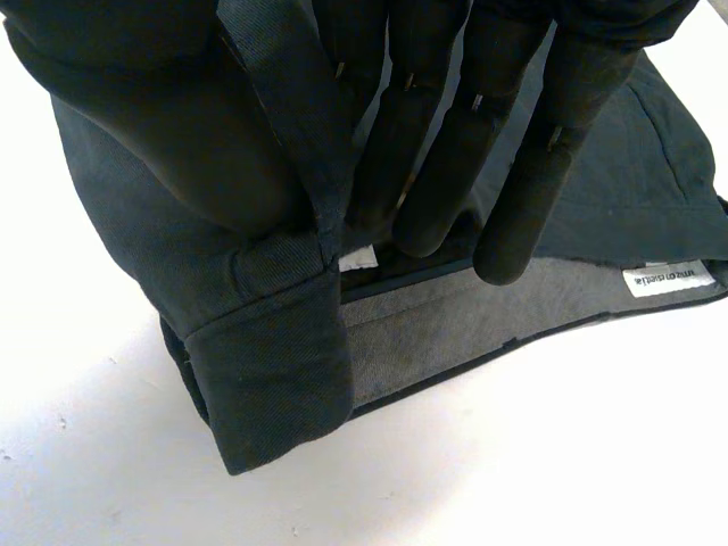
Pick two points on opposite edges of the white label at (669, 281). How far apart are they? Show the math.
Actual span: about 1.8 cm
Opposite edges: (666, 264), (671, 292)
Apparent span = sqrt((671 - 666)^2 + (292 - 264)^2) = 28 px
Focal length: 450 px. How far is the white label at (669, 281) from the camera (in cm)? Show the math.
Distance from the camera = focal length * actual span / apparent span = 450 * 1.8 / 28 = 28.9 cm
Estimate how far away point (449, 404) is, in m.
0.199
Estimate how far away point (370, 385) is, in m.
0.193
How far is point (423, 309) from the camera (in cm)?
21.6
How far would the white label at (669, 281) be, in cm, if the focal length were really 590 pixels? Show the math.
Distance from the camera = focal length * actual span / apparent span = 590 * 1.8 / 28 = 37.9 cm
